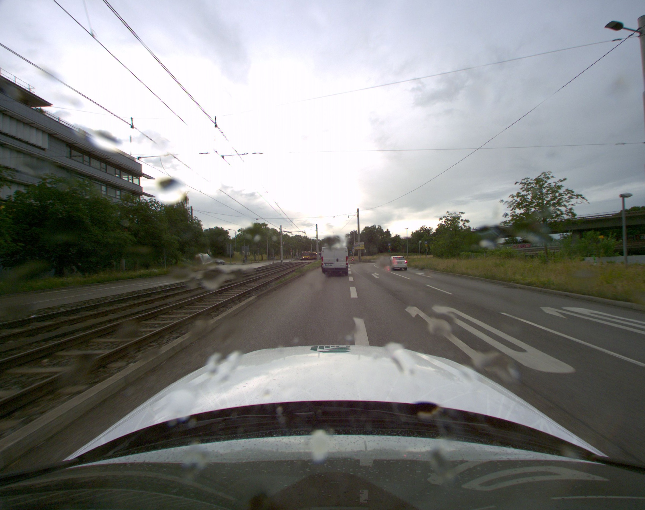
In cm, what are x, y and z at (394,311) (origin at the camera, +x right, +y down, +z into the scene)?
(187, 159, 667)

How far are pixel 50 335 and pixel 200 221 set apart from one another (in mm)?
43361

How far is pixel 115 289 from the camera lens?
1503 centimetres

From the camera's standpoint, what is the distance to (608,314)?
594 cm

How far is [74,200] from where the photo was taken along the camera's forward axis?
21.9 meters

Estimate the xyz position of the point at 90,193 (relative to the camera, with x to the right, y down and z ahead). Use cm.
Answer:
(-2301, -573, 2353)

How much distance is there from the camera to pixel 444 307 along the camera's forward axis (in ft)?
23.0

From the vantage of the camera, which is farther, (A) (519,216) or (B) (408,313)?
(A) (519,216)

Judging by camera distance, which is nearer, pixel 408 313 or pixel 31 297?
pixel 408 313

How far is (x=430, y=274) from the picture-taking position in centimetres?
1861

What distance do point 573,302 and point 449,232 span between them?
18.4 metres

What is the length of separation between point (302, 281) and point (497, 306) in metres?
10.00

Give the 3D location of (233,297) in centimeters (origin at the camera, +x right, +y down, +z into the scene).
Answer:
(-356, 166, 920)

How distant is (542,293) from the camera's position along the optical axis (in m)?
9.10

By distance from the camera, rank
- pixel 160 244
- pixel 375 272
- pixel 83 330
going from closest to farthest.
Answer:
pixel 83 330 < pixel 375 272 < pixel 160 244

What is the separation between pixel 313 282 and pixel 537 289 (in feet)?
33.8

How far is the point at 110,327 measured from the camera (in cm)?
561

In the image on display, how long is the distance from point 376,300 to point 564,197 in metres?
14.0

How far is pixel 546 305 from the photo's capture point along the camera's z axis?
22.9ft

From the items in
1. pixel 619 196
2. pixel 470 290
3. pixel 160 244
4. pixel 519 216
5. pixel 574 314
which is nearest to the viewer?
pixel 574 314

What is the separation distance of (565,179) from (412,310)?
1543 centimetres

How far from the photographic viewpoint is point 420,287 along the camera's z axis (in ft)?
37.0

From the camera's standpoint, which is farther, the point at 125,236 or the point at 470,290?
the point at 125,236
